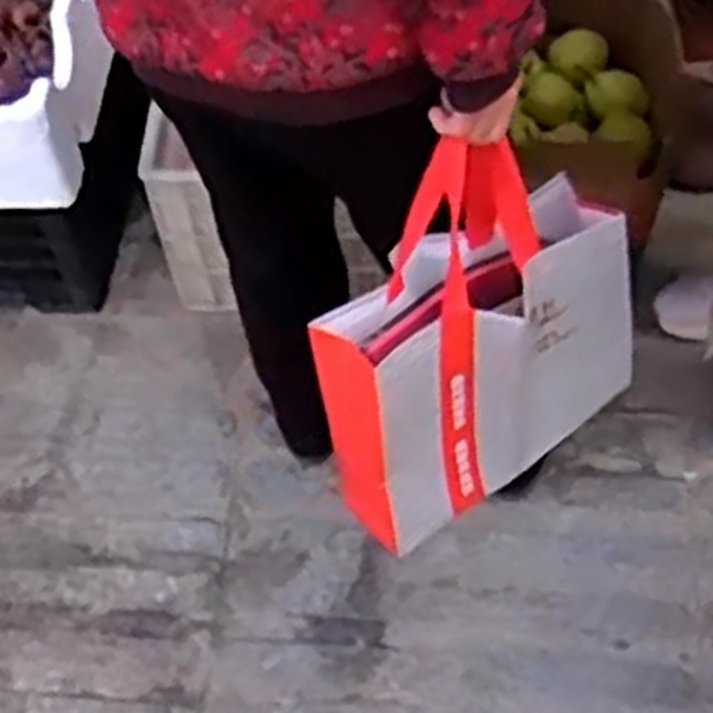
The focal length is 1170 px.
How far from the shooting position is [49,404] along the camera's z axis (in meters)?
1.785

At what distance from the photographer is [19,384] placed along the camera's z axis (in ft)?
5.964

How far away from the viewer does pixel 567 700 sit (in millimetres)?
1438

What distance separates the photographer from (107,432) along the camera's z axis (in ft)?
5.722

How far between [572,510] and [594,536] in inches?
1.90

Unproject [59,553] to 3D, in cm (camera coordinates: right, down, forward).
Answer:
(-42.2, 28.0, 163.8)

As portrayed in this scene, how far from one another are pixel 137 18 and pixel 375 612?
2.786 feet

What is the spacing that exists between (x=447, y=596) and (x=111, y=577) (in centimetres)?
46.3

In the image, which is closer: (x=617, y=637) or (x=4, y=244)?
(x=617, y=637)

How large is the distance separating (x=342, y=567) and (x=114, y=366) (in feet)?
1.655

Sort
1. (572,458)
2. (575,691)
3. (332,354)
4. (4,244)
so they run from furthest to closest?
1. (4,244)
2. (572,458)
3. (575,691)
4. (332,354)

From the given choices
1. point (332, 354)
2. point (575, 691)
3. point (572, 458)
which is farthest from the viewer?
point (572, 458)

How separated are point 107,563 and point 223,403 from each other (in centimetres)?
29.8

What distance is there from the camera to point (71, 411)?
1.772 metres

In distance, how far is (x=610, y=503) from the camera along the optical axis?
1593mm

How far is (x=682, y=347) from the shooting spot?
171.4 cm

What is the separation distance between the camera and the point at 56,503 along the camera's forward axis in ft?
5.518

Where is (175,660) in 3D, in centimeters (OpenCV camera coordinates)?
(-23.9, 40.1, 152.4)

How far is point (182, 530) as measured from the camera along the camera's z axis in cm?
163.5

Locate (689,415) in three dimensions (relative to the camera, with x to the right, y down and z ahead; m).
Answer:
(0.478, 0.085, 1.719)

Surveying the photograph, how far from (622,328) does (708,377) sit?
501 mm

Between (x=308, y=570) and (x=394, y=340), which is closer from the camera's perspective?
(x=394, y=340)

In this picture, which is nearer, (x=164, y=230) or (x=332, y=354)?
(x=332, y=354)
